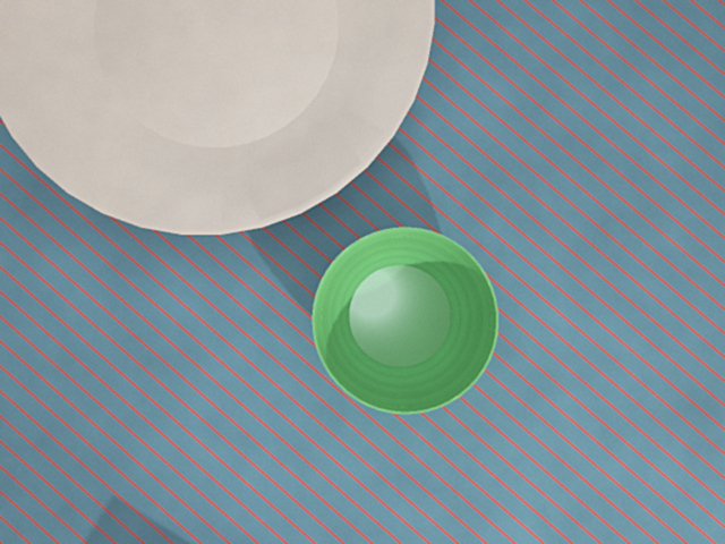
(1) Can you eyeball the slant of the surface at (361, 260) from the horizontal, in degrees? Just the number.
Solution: 59
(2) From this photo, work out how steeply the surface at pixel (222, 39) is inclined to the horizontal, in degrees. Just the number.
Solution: 0
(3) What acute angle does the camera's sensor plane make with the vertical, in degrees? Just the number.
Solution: 88
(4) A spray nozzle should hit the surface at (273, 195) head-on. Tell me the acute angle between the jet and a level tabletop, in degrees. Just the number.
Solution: 63
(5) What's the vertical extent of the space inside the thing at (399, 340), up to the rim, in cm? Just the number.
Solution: 3.5
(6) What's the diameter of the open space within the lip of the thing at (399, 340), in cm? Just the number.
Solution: 8.6
